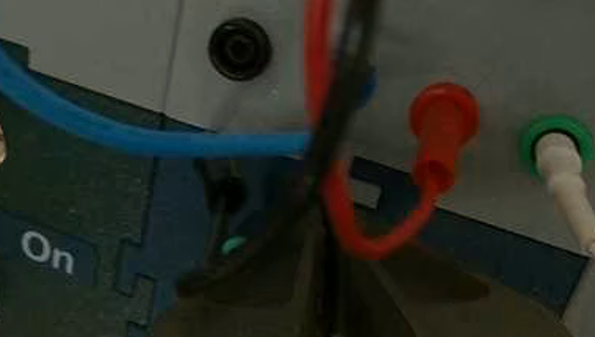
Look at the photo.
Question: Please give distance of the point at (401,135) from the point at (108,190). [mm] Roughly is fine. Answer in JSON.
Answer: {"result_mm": 76}

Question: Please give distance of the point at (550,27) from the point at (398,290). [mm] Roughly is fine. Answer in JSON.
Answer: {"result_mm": 65}

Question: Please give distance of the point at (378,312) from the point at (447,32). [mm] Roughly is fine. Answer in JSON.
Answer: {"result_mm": 63}

